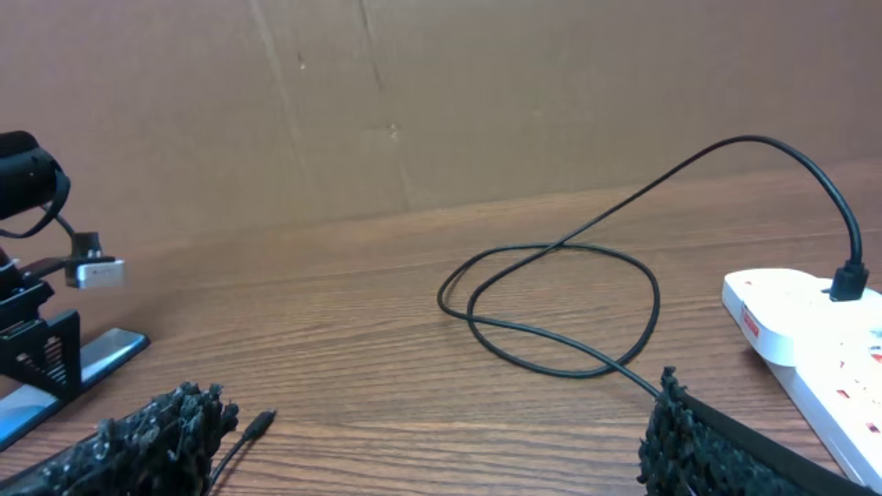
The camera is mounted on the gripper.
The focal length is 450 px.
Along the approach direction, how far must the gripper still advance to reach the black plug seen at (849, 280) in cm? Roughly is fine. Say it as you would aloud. Sixteen centimetres
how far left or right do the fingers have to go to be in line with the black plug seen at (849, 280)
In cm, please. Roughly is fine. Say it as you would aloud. Right by twenty-five centimetres
